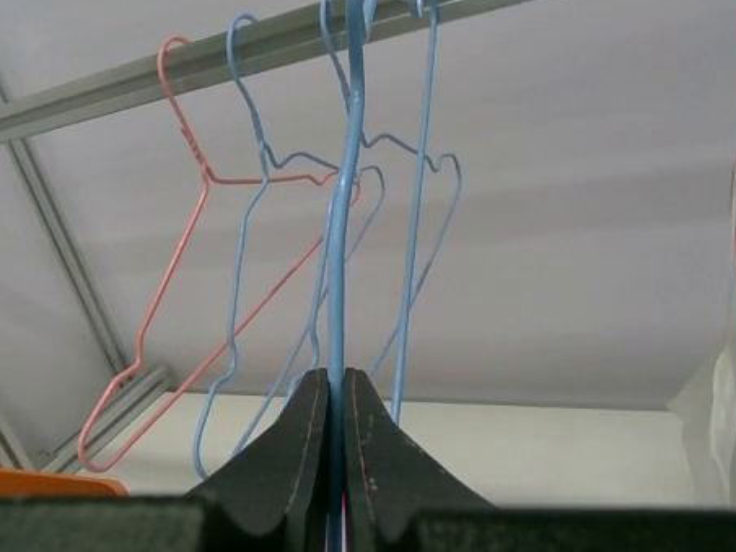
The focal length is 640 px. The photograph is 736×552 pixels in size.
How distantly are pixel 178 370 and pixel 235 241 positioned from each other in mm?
309

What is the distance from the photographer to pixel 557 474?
0.689m

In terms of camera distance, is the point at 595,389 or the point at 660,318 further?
the point at 595,389

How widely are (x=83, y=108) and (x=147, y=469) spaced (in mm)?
561

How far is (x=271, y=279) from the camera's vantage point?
92.1cm

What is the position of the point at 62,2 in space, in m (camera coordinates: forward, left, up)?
(0.862, 0.416, 0.372)

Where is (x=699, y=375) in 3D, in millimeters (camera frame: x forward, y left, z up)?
(478, -247, -74)

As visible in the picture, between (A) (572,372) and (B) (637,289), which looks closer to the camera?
(B) (637,289)

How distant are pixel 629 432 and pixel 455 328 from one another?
24.3cm

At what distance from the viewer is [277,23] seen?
1.339ft

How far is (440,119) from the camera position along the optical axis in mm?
731

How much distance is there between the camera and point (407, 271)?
794 mm

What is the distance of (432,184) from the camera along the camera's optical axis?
30.22 inches

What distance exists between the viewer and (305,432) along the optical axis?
0.337 ft

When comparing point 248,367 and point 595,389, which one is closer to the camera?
point 595,389

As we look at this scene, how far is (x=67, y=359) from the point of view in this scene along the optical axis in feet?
3.425

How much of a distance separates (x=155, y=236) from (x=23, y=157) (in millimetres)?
249

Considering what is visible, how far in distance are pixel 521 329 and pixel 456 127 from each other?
263 mm

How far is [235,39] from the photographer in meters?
0.420

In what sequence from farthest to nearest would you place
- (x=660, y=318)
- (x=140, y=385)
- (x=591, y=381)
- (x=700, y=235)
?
(x=140, y=385), (x=591, y=381), (x=660, y=318), (x=700, y=235)

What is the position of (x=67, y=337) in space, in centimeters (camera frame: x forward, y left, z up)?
(104.8, 51.0, -10.5)

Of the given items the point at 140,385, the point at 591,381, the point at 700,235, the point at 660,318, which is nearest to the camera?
the point at 700,235

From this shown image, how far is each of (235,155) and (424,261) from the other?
28.8 centimetres
